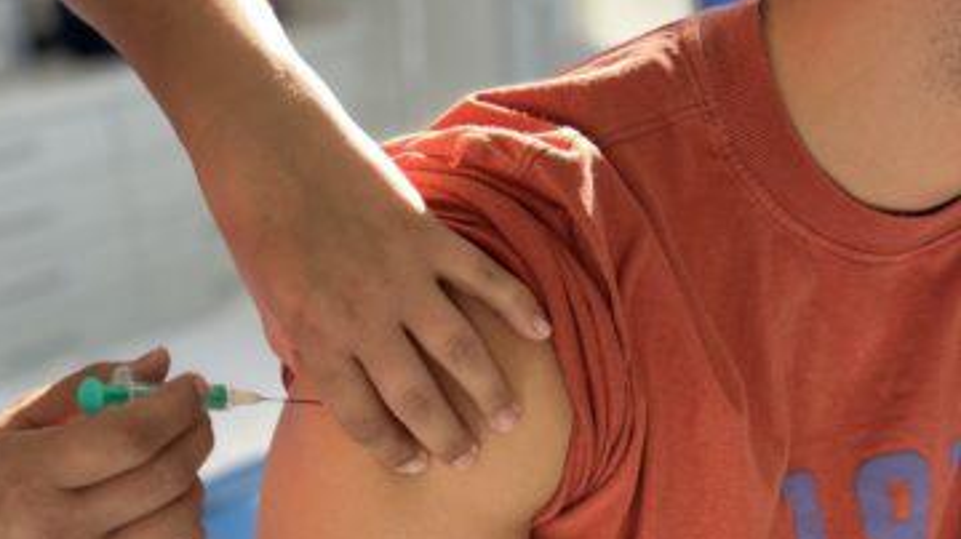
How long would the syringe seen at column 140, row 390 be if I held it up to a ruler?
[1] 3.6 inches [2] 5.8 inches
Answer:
1
